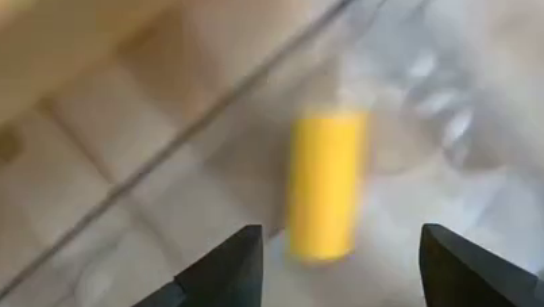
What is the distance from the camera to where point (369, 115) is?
0.691 ft

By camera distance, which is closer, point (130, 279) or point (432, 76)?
point (432, 76)

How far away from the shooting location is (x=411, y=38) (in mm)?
203

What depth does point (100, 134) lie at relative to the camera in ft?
0.718

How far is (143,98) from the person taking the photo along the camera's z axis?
0.705 ft

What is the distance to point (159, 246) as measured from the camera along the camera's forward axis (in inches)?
8.96

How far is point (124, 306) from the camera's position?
0.768 ft

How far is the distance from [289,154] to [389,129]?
0.164ft

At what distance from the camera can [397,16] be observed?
0.202 meters

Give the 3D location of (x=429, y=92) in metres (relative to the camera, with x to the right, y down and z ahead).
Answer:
(0.076, -0.029, 0.207)

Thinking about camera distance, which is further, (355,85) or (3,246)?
(3,246)

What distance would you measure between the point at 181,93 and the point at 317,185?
7.8 cm

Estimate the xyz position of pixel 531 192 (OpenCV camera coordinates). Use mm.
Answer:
(131, 20, 213)

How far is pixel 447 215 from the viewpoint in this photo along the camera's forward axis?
217 mm

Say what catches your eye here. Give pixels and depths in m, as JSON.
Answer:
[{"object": "yellow block", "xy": [325, 184], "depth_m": 0.204}]

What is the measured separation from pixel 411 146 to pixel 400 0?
68 millimetres

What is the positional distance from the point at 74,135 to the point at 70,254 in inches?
2.45
